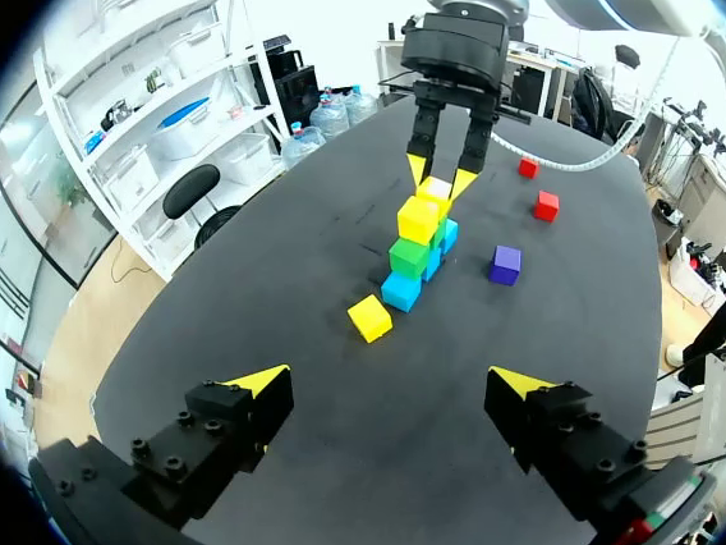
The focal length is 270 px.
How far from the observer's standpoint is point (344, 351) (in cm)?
26.5

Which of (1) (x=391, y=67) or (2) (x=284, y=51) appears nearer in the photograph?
(2) (x=284, y=51)

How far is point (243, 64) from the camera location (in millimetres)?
1302

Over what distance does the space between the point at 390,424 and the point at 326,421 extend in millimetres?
60

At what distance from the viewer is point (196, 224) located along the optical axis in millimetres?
1368

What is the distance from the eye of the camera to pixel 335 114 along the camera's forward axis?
1.600 m

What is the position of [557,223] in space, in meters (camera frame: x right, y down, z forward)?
(0.284, -0.073, 0.315)

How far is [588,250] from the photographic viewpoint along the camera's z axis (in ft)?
0.919

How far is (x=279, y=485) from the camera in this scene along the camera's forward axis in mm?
189

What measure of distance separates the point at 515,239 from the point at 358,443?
0.302 m

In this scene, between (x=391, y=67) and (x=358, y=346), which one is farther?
(x=391, y=67)

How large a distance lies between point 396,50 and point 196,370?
3.289 meters

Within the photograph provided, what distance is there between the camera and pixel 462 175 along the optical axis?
0.229 meters

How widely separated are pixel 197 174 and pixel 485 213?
1.157 metres

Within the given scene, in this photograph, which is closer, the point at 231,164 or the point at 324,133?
the point at 231,164

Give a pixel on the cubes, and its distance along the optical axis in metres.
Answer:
[371,320], 0.250 metres

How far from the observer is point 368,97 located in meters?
1.730

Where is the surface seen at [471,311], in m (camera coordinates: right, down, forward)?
(0.113, 0.042, 0.266)
